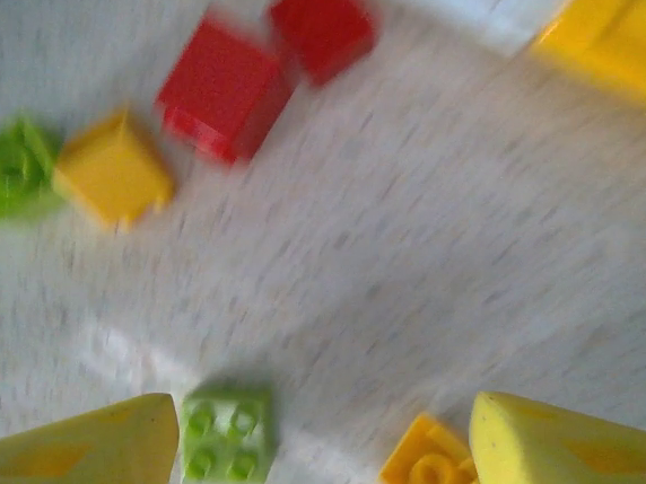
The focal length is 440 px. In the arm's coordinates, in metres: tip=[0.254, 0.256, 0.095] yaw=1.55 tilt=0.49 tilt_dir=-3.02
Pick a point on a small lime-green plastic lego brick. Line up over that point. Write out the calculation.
Small lime-green plastic lego brick: at (10, 167)
Where the gripper would land: (338, 343)
Gap right in the image ≈ -0.124 m
Gap up in the image ≈ 0.069 m
Image right, in the arm's axes = (cos(yaw), sin(yaw)) = (cos(1.55), sin(1.55)) = (0.021, 1.000)
Image up, in the arm's axes = (-sin(yaw), cos(yaw)) = (-1.000, 0.021)
Move = gap right × image right + gap up × image up = -0.124 × (0.021, 1.000) + 0.069 × (-1.000, 0.021) = (-0.072, -0.123) m
Target = tip + move = (0.254, 0.256) + (-0.072, -0.123) = (0.182, 0.133) m
Distance to move = √((-0.072)² + (-0.123)²) = 0.143 m
Lined up before the move (within 0.02 m)? 0.143 ≥ 0.02, so no
